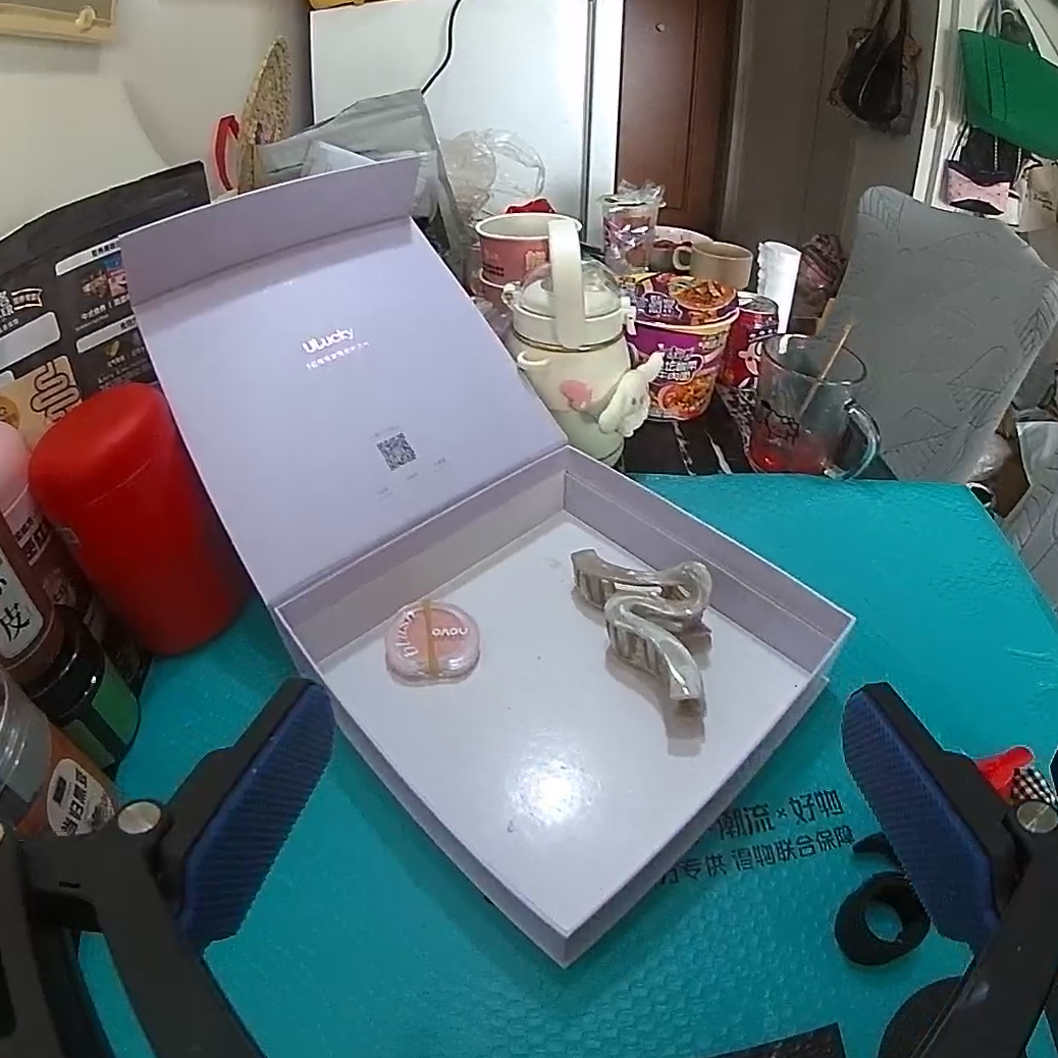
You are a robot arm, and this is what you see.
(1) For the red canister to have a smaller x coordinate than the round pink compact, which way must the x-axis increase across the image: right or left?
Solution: right
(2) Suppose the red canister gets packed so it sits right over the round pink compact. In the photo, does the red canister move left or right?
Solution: right
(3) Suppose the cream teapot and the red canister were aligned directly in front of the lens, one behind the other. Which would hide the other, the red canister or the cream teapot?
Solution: the red canister
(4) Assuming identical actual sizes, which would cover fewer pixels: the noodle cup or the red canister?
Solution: the noodle cup
